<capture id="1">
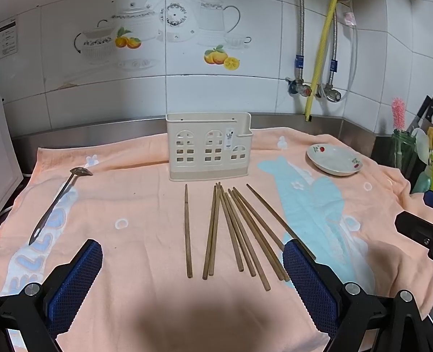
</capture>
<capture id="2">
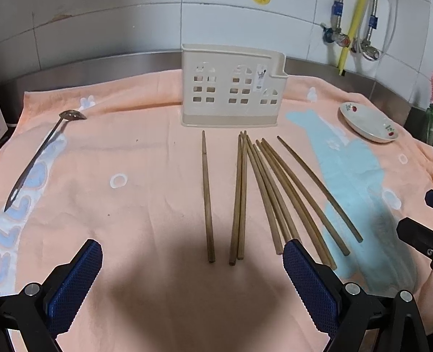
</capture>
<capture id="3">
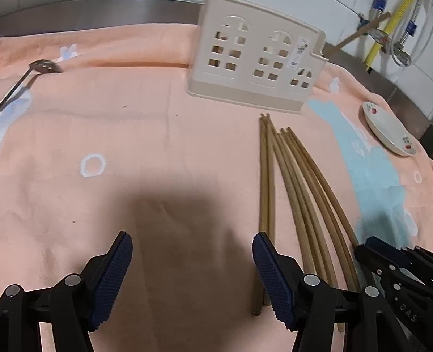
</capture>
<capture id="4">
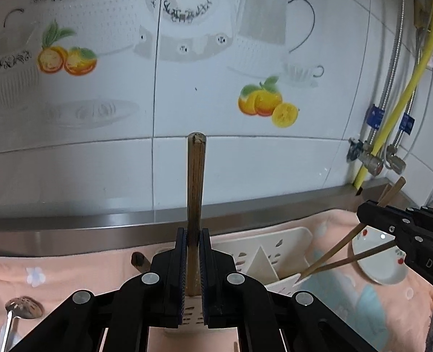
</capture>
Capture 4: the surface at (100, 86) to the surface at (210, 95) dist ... 12.1 cm.
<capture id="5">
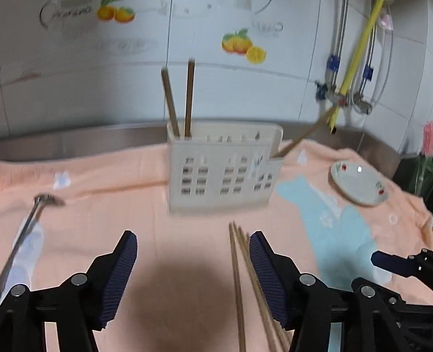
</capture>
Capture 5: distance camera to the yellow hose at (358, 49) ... 40.7 cm.
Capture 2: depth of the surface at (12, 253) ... 17.0 cm.
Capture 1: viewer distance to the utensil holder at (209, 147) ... 48.2 cm.
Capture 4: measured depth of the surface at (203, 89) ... 23.5 cm.
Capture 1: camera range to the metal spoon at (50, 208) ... 35.6 cm.
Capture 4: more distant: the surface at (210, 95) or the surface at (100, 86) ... The surface at (210, 95).
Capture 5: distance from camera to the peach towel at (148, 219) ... 34.6 cm.
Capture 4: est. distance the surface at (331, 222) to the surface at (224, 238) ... 31.6 cm.
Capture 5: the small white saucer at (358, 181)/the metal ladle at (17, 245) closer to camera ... The metal ladle.
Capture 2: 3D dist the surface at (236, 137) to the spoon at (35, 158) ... 34.8 cm.
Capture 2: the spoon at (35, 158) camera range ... 27.3 cm.
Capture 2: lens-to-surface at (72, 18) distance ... 30.2 cm.
